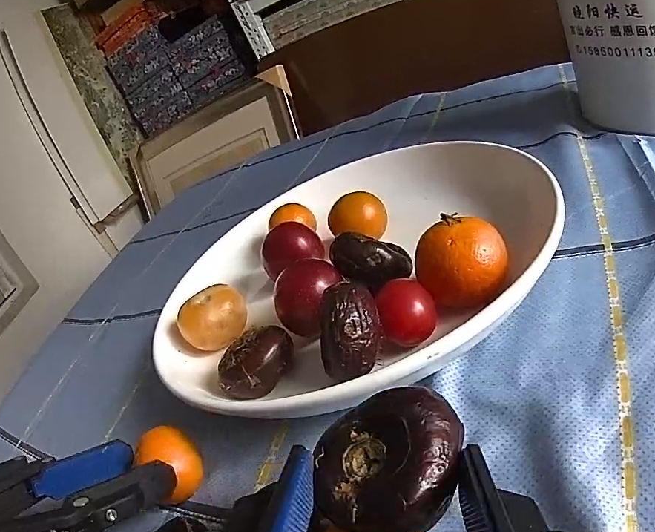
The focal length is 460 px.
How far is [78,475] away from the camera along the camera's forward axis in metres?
0.195

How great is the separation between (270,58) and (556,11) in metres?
0.775

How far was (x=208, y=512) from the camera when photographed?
18.8cm

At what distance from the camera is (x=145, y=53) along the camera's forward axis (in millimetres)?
1403

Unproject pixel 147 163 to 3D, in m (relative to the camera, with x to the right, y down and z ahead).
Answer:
(-0.624, -0.368, 1.471)

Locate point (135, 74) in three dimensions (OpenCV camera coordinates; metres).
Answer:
(-0.705, -0.712, 1.457)

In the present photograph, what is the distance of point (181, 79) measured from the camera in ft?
4.669

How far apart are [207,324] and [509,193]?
199 mm

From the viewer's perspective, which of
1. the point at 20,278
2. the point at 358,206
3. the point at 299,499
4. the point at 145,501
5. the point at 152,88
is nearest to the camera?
the point at 299,499

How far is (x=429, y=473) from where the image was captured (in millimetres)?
106

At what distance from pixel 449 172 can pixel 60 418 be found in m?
0.383

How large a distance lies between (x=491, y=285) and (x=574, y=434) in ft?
0.253

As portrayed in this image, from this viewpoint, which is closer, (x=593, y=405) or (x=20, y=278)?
(x=593, y=405)

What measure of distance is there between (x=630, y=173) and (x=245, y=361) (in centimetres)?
27.4

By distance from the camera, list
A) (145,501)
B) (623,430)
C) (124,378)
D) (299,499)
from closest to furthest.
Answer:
(299,499), (623,430), (145,501), (124,378)

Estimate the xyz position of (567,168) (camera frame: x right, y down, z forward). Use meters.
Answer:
(0.172, -0.078, 0.298)

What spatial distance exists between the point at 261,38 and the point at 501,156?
3.809 feet

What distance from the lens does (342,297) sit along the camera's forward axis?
7.48 inches

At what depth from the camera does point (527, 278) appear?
16.7cm

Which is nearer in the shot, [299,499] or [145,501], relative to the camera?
[299,499]

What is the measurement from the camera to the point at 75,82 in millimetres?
1353

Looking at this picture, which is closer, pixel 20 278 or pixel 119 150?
pixel 20 278

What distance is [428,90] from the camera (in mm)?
1117
